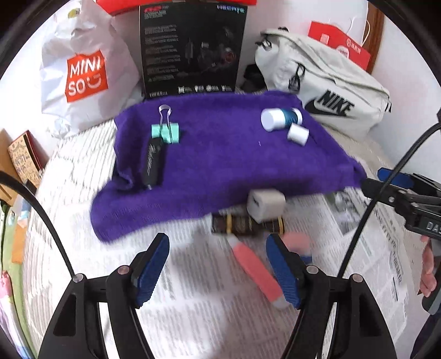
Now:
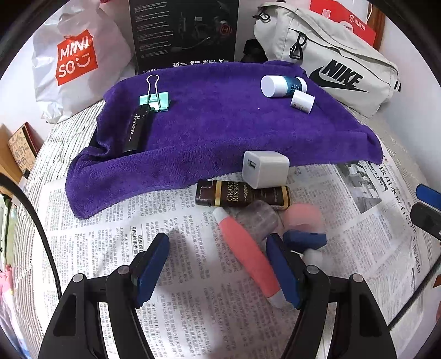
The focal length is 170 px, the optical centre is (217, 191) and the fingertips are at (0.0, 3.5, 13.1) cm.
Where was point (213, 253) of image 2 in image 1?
[226, 270]
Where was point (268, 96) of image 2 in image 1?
[267, 130]
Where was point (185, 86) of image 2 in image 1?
[193, 117]
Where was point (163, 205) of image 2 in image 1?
[182, 232]
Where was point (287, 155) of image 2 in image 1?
[283, 191]
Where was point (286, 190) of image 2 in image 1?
[281, 220]
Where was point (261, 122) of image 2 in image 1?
[262, 157]
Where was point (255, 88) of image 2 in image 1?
[256, 121]
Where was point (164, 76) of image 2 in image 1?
[173, 106]
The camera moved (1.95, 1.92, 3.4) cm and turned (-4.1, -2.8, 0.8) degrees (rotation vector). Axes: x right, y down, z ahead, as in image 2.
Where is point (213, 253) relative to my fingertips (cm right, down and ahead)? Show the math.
In image 1: (226, 270)
Lens distortion: small
Without the rotation = (226, 270) rotated by (4.1, 2.8, -0.8) degrees = (235, 256)
Disparity in x = 235 - 213 = 22 px
Pixels from centre = 235 - 217 = 18 px
Depth = (focal length × move right - pixels from centre × move ahead) / disparity = (170 × 1.95 - 18 × 3.4) / 22 = (331.5 - 61.2) / 22 = 270.3 / 22 = 12.3 cm
Right of the camera = (x - centre x) × depth / focal length = (213 - 217) × 12.3 / 170 = -0.3 cm
Down from the camera = (y - centre y) × depth / focal length = (253 - 191) × 12.3 / 170 = 4.5 cm
Offset = (right, down, depth) - fingertips = (-0.3, 4.5, 12.3) - (0.0, 3.5, 13.1) = (-0.3, 1.0, -0.8) cm
If I closed now, would that point be between the fingertips? yes
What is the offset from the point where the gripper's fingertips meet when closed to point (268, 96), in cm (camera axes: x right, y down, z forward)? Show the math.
In image 1: (267, 130)
Lens distortion: too large to triangulate
Depth by eye ≈ 22.2 cm
Right of the camera ≈ 7.7 cm
Down from the camera ≈ -14.7 cm
Offset = (right, down, depth) - fingertips = (7.7, -14.7, 22.2) - (0.0, 3.5, 13.1) = (7.7, -18.2, 9.1) cm
If I closed now, would that point be between the fingertips? no
